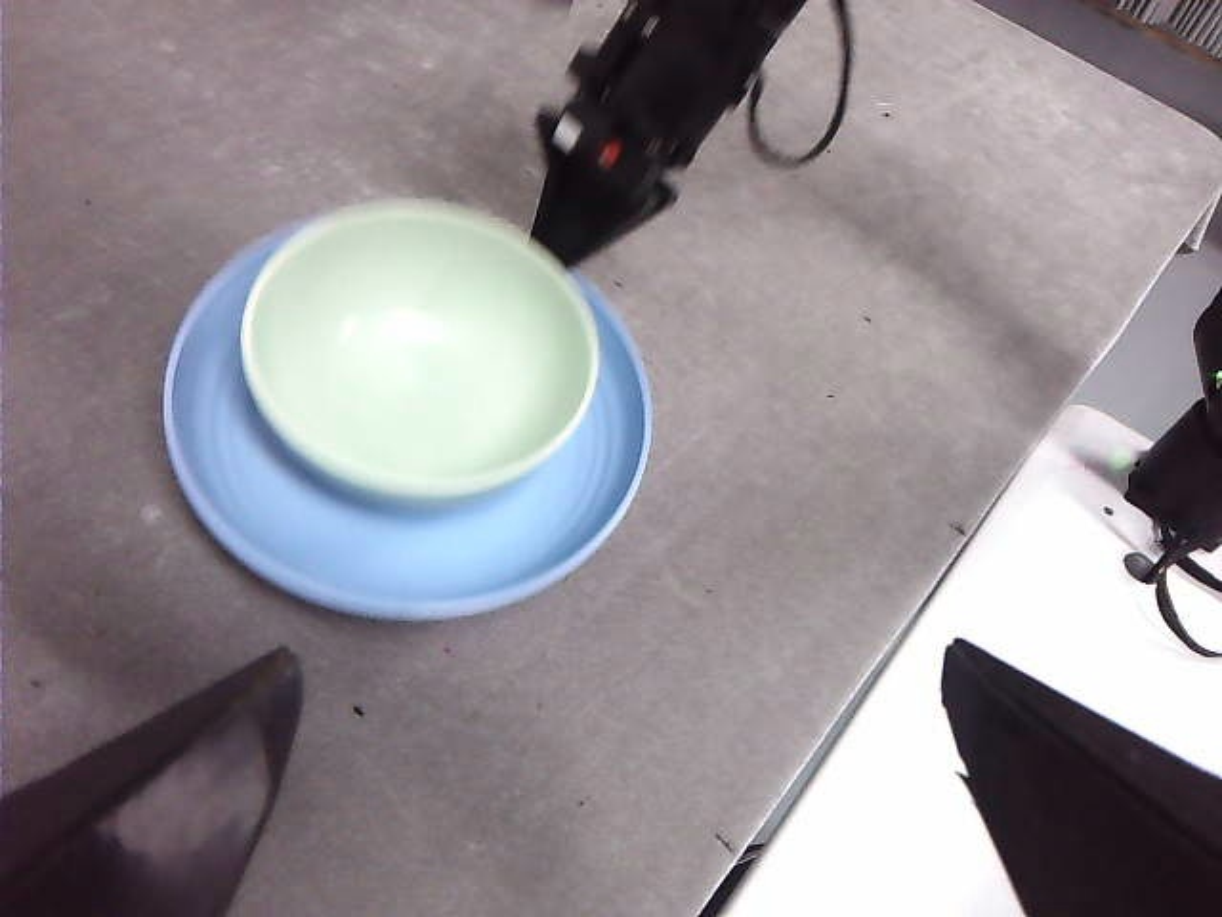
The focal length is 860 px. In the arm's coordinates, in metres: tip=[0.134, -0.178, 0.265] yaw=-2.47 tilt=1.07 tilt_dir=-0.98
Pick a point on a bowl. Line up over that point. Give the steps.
Bowl: at (419, 346)
Going straight down, the gripper lands: below the picture
Error right in the picture ≈ -0.078 m
Error up in the picture ≈ 0.276 m
Picture right, in the arm's axes = (cos(yaw), sin(yaw)) = (cos(-2.47), sin(-2.47)) = (-0.783, -0.622)
Picture up, in the arm's axes = (-sin(yaw), cos(yaw)) = (0.622, -0.783)
Move = error right × picture right + error up × picture up = -0.078 × (-0.783, -0.622) + 0.276 × (0.622, -0.783) = (0.233, -0.168) m
New position = tip + move = (0.134, -0.178) + (0.233, -0.168) = (0.367, -0.346) m
Distance to move = √(0.233² + (-0.168)²) = 0.287 m
Lined up to begin with (within 0.02 m)? 0.287 ≥ 0.02, so no
